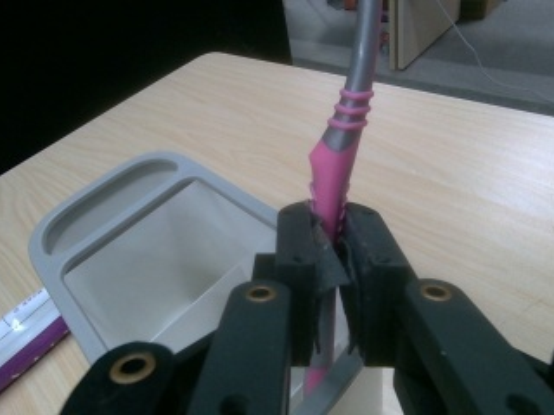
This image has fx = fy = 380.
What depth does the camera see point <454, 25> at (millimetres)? 1761 millimeters
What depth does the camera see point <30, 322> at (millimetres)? 252 millimeters
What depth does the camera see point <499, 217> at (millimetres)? 256 millimeters
